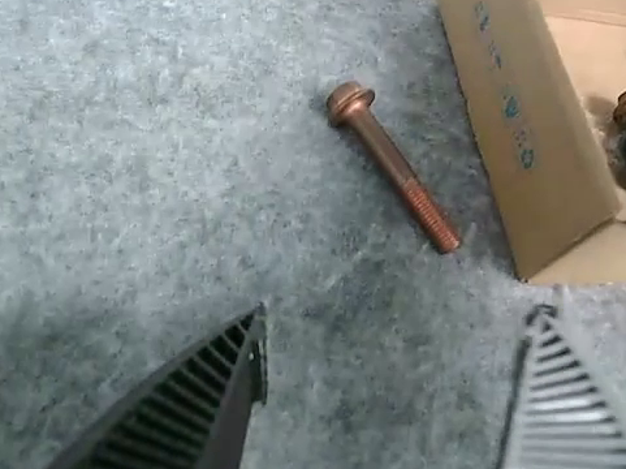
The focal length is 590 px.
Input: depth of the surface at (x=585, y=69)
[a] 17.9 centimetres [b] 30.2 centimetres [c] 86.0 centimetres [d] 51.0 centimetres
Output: b
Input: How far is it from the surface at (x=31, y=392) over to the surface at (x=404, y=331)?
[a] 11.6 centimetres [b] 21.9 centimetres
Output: a
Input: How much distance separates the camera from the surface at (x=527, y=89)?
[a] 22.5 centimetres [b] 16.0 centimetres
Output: a
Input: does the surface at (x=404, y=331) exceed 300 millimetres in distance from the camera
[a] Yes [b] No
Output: b
